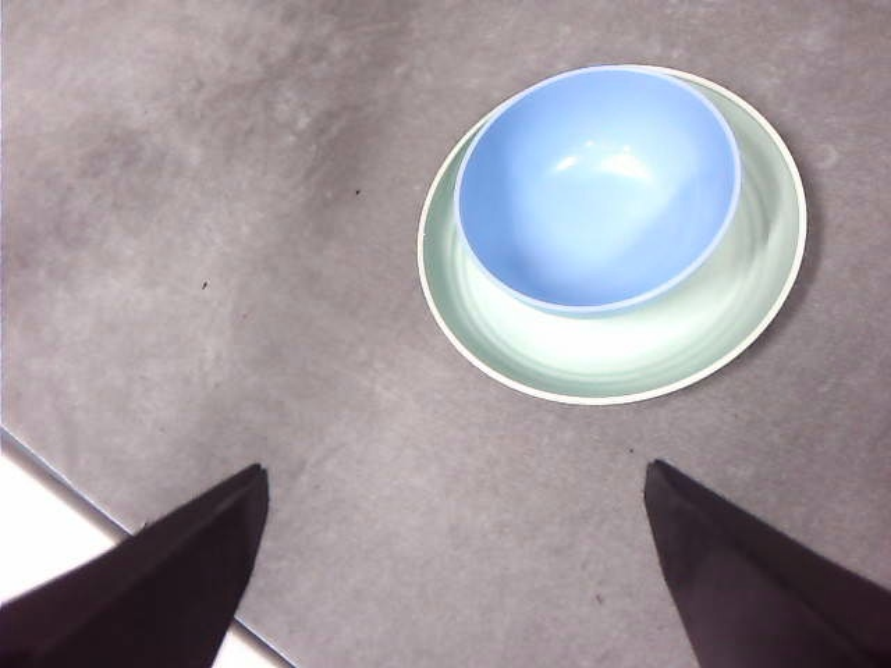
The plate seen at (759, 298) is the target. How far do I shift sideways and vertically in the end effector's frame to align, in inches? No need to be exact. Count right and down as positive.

[6, 1]

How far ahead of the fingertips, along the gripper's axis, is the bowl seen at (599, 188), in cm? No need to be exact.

27

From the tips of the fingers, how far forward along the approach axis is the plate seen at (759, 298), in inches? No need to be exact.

7

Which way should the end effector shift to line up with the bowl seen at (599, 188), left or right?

right

